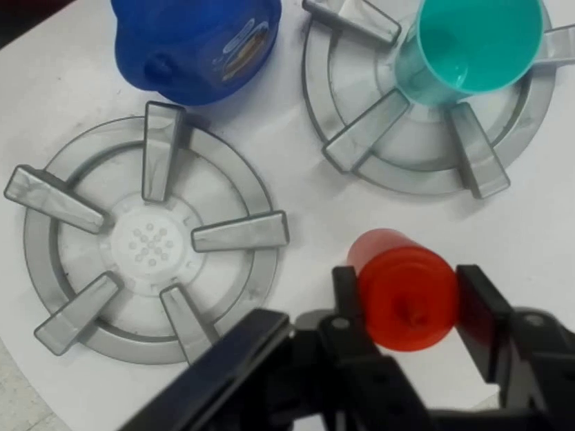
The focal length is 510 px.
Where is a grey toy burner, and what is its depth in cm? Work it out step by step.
Pixel: (139, 238)
Edges: (39, 297), (261, 184)
Size in pixels = sqrt((261 - 39)^2 + (297 - 184)^2) = 249 px
Physical size: about 13.2 cm
Depth = focal length * physical size / size in pixels = 510 * 13.2 / 249 = 27.0 cm
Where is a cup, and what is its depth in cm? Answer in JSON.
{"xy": [468, 50], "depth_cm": 23.6}
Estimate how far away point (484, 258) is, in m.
0.281
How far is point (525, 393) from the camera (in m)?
0.103
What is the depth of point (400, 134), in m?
0.264
